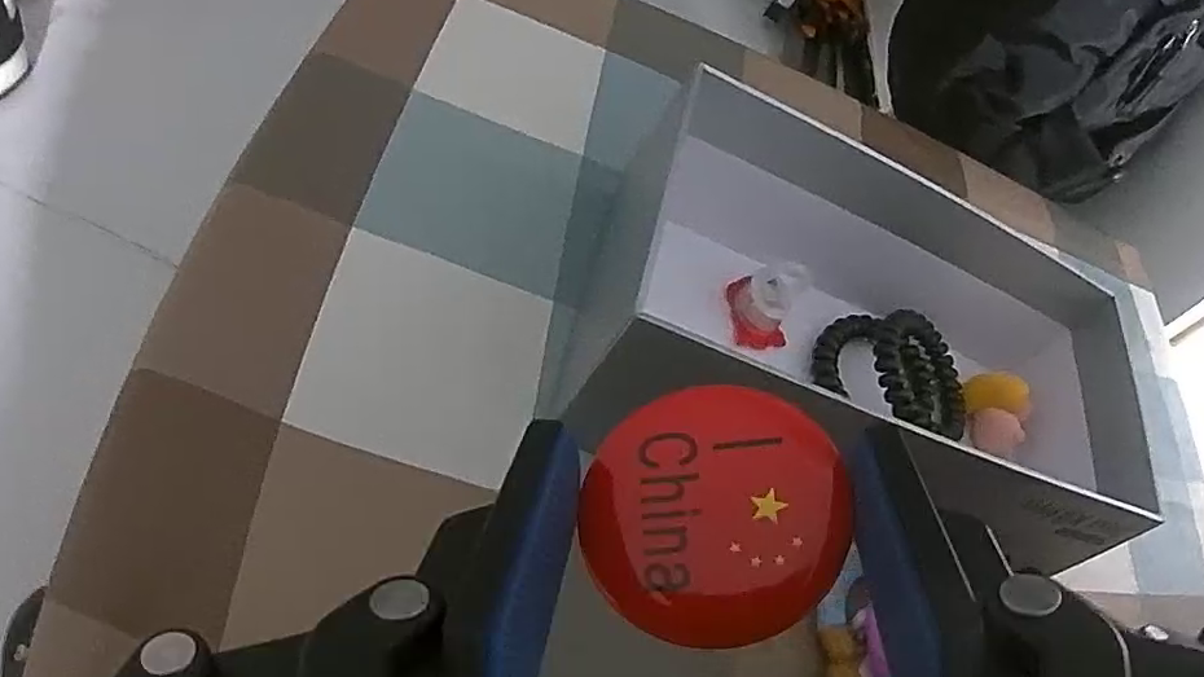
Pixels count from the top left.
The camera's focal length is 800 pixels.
Do you know how wide the red round badge is? Answer in cm. Reply in plain English.
A grasp on the red round badge requires a jaw opening of about 4 cm.

Which is farther away in this picture, the grey shallow box or the red round badge? Reply in plain English.
Of the grey shallow box and the red round badge, the one with the larger depth is the grey shallow box.

